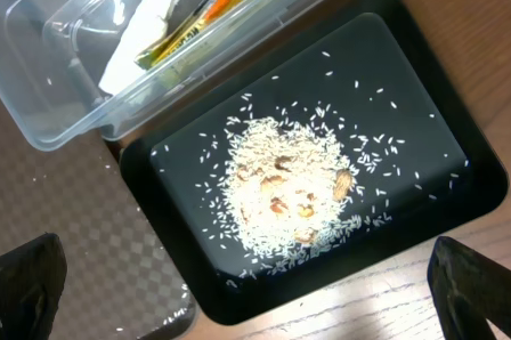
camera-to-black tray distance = 31cm
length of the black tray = 28cm
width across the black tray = 20cm
